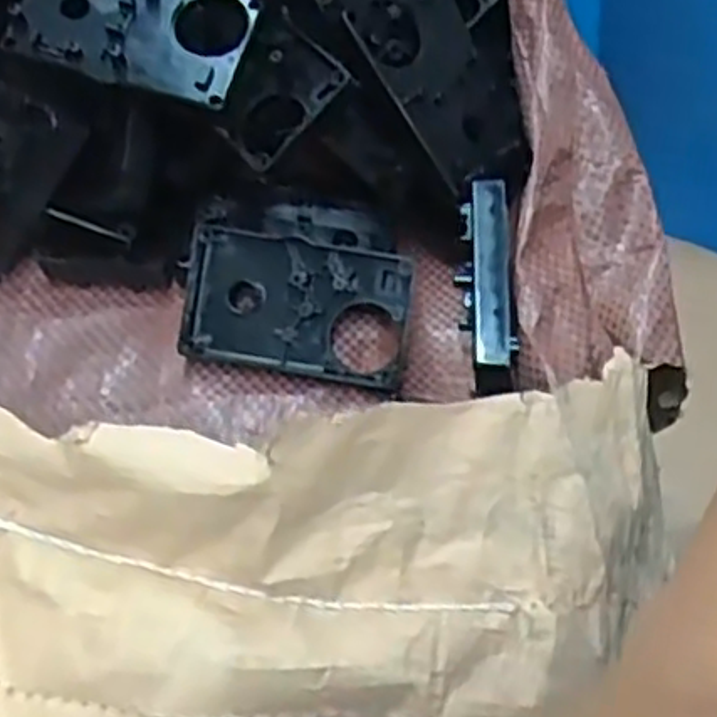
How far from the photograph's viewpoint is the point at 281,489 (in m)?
0.349

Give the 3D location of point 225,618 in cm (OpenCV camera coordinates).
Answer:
(-4.5, 9.0, 35.9)

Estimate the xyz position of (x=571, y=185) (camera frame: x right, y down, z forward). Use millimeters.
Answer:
(99, -80, 445)

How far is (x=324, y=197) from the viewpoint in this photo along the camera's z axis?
50.3 cm

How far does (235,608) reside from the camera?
363 millimetres

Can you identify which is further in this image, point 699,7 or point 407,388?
point 699,7

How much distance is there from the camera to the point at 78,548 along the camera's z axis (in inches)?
15.02

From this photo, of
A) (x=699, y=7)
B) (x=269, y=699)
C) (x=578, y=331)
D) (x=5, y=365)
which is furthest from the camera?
(x=699, y=7)

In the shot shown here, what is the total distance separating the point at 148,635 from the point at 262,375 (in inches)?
5.61

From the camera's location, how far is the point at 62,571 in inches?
14.92

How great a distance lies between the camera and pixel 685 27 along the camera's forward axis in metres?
1.983

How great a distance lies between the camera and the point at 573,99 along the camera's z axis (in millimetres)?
439

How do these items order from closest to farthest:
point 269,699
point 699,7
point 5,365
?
point 269,699, point 5,365, point 699,7

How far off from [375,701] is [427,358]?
179 mm

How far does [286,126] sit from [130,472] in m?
0.191

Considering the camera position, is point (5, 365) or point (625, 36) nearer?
point (5, 365)

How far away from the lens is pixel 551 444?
374 millimetres

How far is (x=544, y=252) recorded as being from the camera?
43.4 cm

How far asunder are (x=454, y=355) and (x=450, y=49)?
148 millimetres

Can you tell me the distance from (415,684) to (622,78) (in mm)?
1921

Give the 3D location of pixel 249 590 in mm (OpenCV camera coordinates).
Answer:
(-38, 82, 369)

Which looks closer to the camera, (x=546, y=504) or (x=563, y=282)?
(x=546, y=504)

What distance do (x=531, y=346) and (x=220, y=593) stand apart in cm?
15.9
